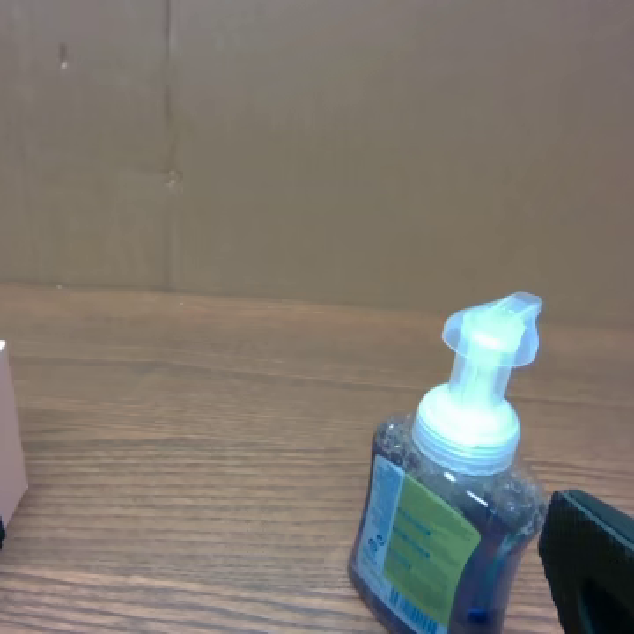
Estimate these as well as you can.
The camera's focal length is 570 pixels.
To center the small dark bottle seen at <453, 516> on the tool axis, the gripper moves 3.0 inches right and 4.0 inches down.
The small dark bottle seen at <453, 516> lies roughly 6.5 inches from the fingertips.
